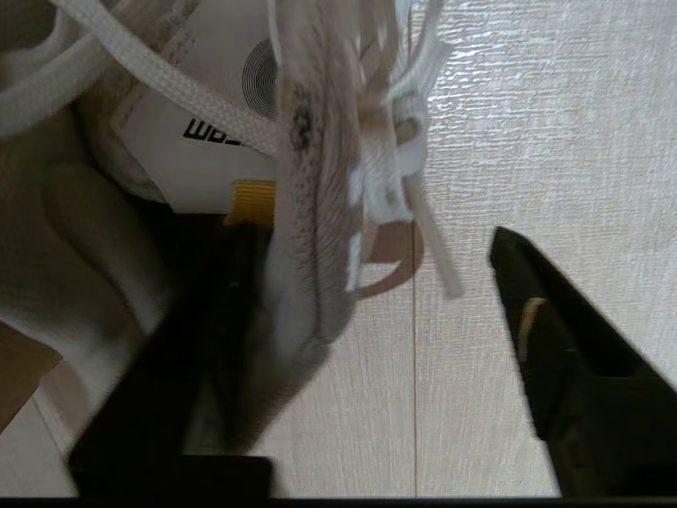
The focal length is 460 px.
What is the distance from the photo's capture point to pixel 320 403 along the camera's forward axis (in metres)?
0.240

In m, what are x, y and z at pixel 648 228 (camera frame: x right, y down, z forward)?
(0.135, -0.011, 0.196)

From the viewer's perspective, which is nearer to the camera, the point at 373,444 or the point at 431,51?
the point at 431,51

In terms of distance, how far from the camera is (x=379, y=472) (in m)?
0.262

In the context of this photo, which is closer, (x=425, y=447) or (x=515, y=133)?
(x=515, y=133)

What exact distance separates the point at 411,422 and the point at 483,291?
0.086 m

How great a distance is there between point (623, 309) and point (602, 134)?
0.088m

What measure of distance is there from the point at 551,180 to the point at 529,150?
1.7cm

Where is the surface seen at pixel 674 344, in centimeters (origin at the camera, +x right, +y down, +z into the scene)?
(16.7, 4.5, 22.3)

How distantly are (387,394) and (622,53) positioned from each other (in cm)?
18.2

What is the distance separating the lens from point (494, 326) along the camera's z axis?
0.719 feet

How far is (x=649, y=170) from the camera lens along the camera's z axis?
0.607 ft

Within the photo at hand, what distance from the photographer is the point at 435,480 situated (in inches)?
10.45

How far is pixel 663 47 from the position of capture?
0.542ft

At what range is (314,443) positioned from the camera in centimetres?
25.2

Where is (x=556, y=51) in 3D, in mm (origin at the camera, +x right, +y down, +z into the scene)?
(80, -74, 166)

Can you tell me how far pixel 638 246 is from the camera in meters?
0.200

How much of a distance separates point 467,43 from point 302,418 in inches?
7.69

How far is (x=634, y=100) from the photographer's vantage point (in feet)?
0.569

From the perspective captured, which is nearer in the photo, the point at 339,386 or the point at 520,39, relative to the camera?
the point at 520,39
